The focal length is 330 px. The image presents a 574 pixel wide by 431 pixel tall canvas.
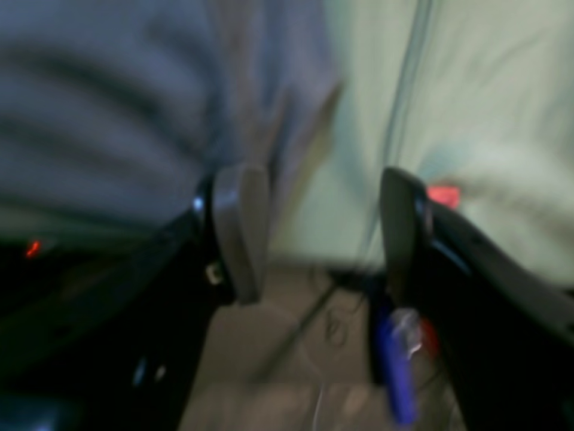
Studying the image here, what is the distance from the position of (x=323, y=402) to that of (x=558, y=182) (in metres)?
0.933

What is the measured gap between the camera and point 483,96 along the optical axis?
18.7 cm

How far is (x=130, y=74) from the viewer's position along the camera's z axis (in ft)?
0.548

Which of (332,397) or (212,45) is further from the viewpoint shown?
(332,397)

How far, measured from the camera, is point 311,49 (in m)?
0.169

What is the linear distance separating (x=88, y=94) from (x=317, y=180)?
118mm

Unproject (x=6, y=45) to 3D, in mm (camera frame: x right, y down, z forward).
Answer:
(-127, -78, 162)

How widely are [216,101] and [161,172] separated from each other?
0.045 metres

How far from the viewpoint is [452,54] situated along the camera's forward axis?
0.183 m

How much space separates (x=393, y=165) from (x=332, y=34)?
0.078 meters

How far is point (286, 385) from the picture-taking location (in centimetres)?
92.6

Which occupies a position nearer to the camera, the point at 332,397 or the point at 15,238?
the point at 15,238

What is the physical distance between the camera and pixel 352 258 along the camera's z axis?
18.7 cm

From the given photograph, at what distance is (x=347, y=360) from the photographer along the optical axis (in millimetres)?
925

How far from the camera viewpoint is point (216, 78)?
0.167 m

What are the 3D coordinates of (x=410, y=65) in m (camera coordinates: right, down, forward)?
(0.071, -0.086, 0.181)

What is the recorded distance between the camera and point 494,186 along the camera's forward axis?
0.190 m

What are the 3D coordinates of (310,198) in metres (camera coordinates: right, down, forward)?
(0.013, -0.009, 0.182)

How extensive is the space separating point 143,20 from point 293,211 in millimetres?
118

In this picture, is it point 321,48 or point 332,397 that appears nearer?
point 321,48

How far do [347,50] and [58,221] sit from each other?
169 millimetres
